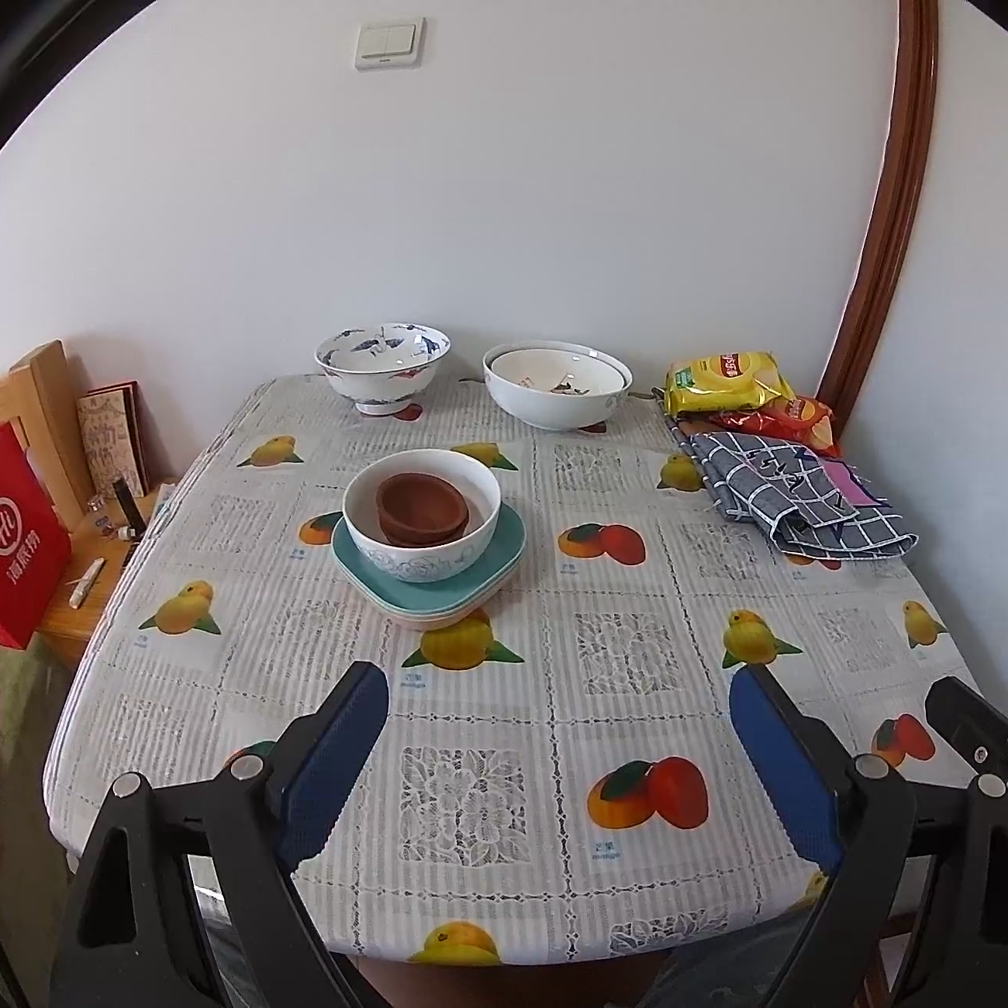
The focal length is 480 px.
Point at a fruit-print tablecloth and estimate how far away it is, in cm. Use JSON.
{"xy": [630, 652], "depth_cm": 35.8}
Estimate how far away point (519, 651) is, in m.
0.35
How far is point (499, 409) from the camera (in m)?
0.62
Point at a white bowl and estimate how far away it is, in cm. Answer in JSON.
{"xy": [443, 553], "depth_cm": 31.6}
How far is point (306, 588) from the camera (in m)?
0.35
